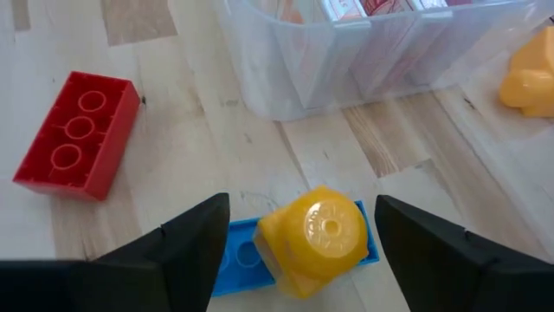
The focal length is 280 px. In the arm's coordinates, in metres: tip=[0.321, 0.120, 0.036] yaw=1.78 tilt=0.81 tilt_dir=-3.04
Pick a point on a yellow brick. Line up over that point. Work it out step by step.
Yellow brick: at (316, 233)
Spot straight below the gripper: (304, 205)
Gap right in the image ≈ -0.001 m
Gap up in the image ≈ -0.014 m
Image right, in the arm's axes = (cos(yaw), sin(yaw)) = (cos(1.78), sin(1.78)) = (-0.208, 0.978)
Image up, in the arm's axes = (-sin(yaw), cos(yaw)) = (-0.978, -0.208)
Move = gap right × image right + gap up × image up = -0.001 × (-0.208, 0.978) + (-0.014) × (-0.978, -0.208) = (0.014, 0.002) m
Target = tip + move = (0.321, 0.120) + (0.014, 0.002) = (0.335, 0.122) m
Distance to move = √(0.014² + 0.002²) = 0.014 m
Already lined up (within 0.02 m)? 0.014 < 0.02, so yes
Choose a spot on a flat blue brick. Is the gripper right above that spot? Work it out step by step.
Flat blue brick: at (242, 259)
Spot straight below the gripper: (304, 205)
Gap right in the image ≈ -0.023 m
Gap up in the image ≈ -0.016 m
Image right, in the arm's axes = (cos(yaw), sin(yaw)) = (cos(1.78), sin(1.78)) = (-0.208, 0.978)
Image up, in the arm's axes = (-sin(yaw), cos(yaw)) = (-0.978, -0.208)
Move = gap right × image right + gap up × image up = -0.023 × (-0.208, 0.978) + (-0.016) × (-0.978, -0.208) = (0.020, -0.019) m
Target = tip + move = (0.321, 0.120) + (0.020, -0.019) = (0.341, 0.101) m
Distance to move = √(0.020² + (-0.019)²) = 0.028 m
Lined up (within 0.02 m)? 0.028 ≥ 0.02, so no
